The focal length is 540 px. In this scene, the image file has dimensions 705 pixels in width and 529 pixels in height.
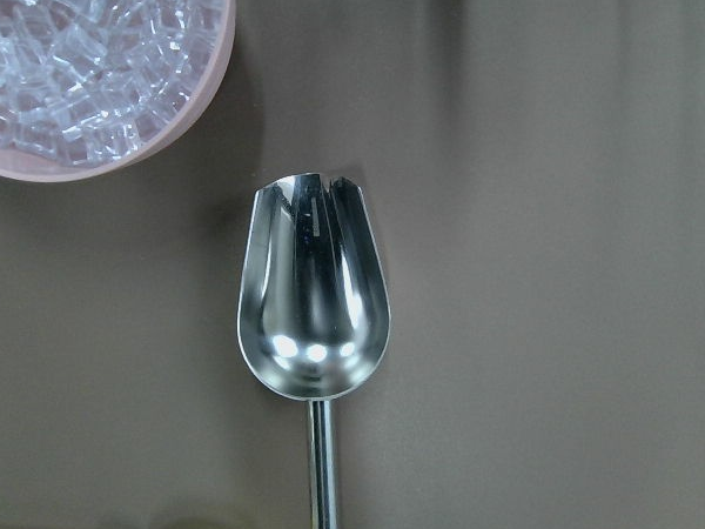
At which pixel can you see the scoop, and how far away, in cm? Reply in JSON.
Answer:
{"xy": [314, 295], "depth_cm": 35.1}

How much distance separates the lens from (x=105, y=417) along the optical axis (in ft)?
1.308

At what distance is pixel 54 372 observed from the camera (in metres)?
0.397

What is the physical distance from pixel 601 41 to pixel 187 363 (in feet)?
1.176

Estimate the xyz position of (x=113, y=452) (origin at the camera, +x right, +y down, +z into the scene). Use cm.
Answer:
(-17.5, 13.7, 40.1)

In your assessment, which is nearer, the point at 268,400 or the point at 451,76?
the point at 451,76

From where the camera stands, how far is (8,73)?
31.4 cm

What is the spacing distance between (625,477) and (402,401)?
167 millimetres

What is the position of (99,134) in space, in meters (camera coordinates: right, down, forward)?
(-0.143, -0.073, 0.307)

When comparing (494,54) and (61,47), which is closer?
(61,47)

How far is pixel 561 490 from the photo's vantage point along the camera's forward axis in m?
0.387

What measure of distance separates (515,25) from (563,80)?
4.8cm

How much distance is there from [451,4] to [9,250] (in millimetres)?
352

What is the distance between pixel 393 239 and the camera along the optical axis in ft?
1.231

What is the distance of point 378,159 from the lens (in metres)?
0.370

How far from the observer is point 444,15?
358mm

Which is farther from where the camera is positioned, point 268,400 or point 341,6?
point 268,400

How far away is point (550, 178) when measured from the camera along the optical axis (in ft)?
1.197
